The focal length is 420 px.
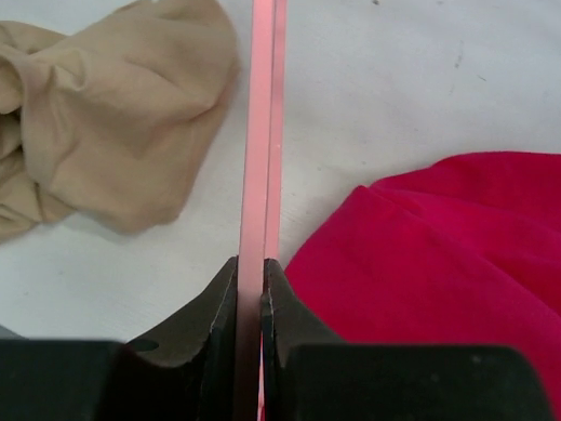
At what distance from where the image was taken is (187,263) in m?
0.42

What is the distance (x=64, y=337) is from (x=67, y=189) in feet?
0.48

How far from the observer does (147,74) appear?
357 mm

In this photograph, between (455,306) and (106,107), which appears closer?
(455,306)

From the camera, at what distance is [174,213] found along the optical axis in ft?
1.33

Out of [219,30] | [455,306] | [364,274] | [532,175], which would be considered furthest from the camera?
[219,30]

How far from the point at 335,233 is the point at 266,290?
0.755ft

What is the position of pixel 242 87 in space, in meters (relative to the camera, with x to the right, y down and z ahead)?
(-0.040, -0.128, 0.443)

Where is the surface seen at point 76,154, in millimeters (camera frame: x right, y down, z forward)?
(-175, -48, 357)

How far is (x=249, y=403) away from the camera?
101 millimetres

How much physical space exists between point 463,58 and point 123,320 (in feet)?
1.49

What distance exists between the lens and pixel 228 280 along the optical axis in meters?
0.12

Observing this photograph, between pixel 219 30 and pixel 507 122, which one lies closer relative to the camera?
pixel 219 30

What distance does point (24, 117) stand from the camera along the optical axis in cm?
32.2

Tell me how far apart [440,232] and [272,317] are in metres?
0.23

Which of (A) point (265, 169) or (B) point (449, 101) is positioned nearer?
(A) point (265, 169)

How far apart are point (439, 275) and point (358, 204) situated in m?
0.10

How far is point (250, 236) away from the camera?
0.11m

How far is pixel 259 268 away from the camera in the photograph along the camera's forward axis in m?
0.11

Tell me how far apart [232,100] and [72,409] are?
0.43m

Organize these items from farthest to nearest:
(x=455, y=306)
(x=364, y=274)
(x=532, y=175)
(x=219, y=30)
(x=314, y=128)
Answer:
(x=314, y=128)
(x=219, y=30)
(x=532, y=175)
(x=364, y=274)
(x=455, y=306)

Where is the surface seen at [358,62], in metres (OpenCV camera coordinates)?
(0.084, -0.159, 0.460)

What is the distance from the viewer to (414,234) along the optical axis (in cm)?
30.0
